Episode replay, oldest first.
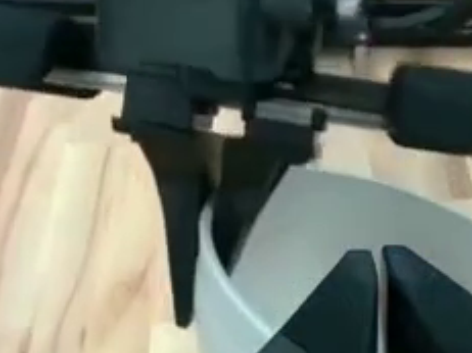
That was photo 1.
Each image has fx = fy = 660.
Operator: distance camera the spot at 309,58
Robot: 19.2cm
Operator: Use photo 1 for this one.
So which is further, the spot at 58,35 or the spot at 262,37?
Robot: the spot at 58,35
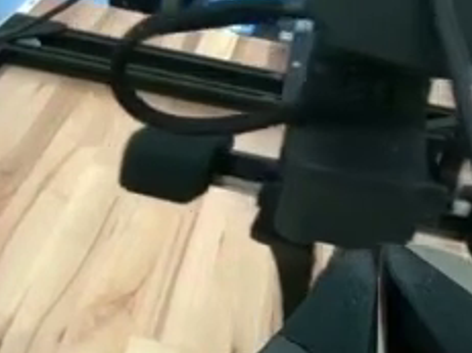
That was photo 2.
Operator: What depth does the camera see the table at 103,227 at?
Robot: 55.9cm
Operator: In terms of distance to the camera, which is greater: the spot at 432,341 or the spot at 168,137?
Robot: the spot at 168,137
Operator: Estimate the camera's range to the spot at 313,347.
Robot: 7.0cm
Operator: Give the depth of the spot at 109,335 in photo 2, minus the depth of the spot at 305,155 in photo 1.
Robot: 26.3cm
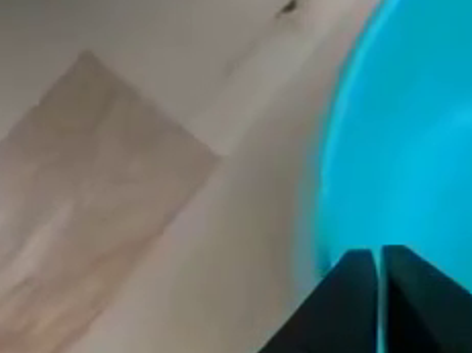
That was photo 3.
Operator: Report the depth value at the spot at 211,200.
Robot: 18.0cm
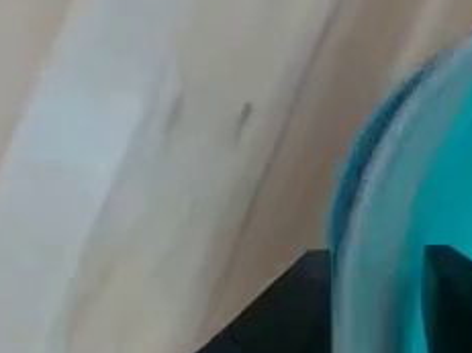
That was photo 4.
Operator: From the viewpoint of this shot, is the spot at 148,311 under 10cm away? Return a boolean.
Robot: false
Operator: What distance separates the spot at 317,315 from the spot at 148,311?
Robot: 20.4cm
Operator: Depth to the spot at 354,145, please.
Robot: 27.1cm
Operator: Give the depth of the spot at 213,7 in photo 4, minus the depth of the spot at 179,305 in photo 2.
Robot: -23.3cm
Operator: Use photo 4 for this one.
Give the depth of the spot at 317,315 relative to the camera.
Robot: 7.9cm
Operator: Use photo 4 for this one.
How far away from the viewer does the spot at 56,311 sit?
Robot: 27.5cm
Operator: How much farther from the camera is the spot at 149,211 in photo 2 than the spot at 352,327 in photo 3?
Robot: 50.8cm
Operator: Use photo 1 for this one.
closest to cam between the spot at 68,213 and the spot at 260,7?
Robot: the spot at 260,7
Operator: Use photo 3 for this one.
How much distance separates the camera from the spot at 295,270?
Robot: 18.3cm
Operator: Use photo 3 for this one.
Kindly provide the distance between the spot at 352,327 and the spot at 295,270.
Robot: 10.9cm
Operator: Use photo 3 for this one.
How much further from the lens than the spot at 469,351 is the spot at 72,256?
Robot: 10.4cm
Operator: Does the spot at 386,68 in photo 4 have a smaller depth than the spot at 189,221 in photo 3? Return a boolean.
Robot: false
